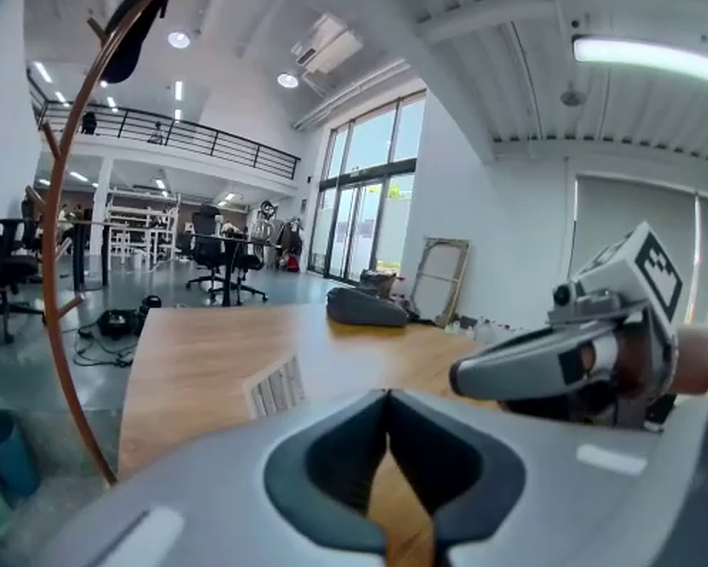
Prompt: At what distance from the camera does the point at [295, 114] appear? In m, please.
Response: 5.74m.

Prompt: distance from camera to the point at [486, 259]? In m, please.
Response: 2.52m.

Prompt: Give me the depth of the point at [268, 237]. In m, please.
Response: 1.81m.

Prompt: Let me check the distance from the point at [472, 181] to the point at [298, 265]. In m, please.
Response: 4.57m.

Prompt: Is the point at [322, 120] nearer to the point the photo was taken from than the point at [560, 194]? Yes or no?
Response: No.

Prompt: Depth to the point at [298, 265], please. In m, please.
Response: 5.78m.

